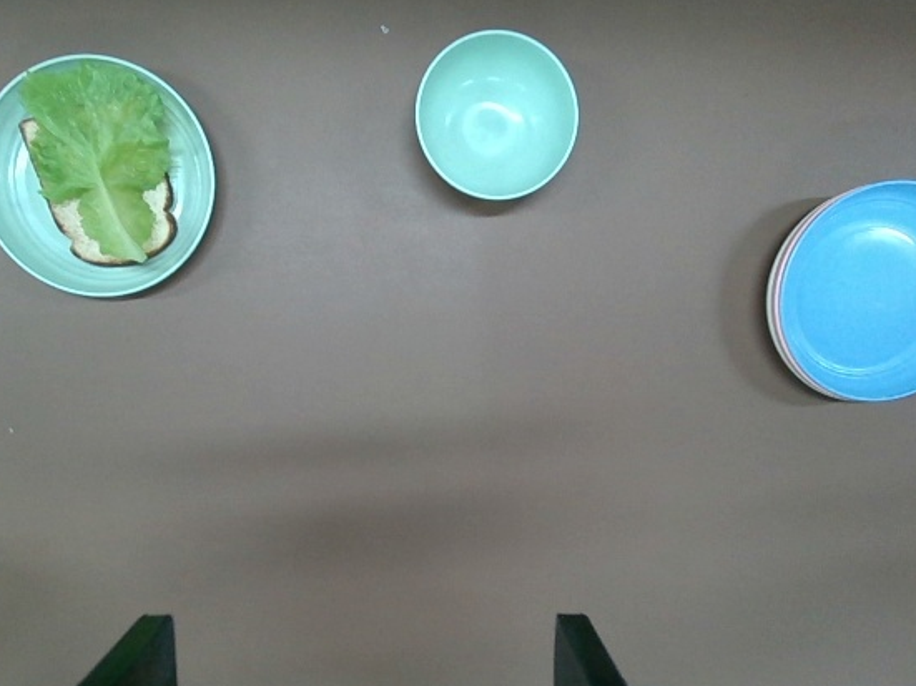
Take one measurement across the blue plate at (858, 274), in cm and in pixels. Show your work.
Real size ~ 19.2 cm
Opposite edges: (856, 191), (856, 399)
Apparent size = 399 - 191 = 208 px
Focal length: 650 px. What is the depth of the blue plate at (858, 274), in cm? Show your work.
Depth = focal length * real size / apparent size = 650 * 19.2 / 208 = 60.0 cm
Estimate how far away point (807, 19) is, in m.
0.579
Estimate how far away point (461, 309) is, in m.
0.595
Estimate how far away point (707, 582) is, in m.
0.642
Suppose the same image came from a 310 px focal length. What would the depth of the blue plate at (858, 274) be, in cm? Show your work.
Depth = focal length * real size / apparent size = 310 * 19.2 / 208 = 28.6 cm
